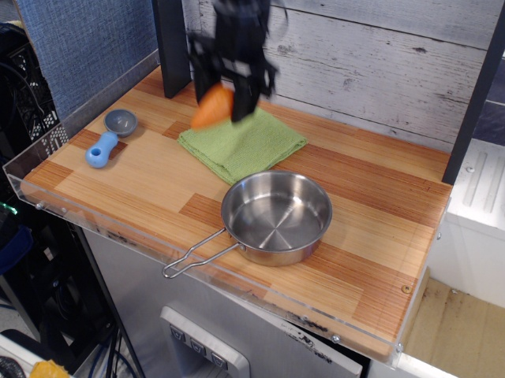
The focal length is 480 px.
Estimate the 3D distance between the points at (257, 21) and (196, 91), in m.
0.092
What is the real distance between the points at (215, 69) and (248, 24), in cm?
5.8
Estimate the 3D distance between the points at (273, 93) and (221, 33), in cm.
6.9
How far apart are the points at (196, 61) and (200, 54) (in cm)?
0.8
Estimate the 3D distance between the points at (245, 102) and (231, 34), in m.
0.061
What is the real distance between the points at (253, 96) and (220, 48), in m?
0.052
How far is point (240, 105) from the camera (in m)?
0.440
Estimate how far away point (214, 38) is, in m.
0.424
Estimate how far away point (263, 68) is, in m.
0.413
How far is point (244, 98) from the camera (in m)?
0.433
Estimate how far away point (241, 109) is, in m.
0.442
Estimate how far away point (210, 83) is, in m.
0.467
